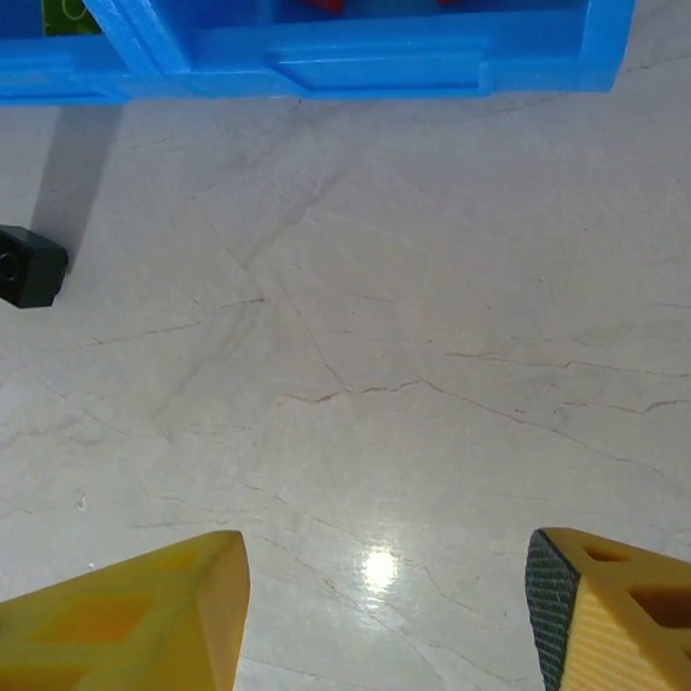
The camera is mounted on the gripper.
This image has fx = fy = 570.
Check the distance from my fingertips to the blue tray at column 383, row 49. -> 6.1 in
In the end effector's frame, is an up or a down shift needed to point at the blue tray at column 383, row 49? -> up
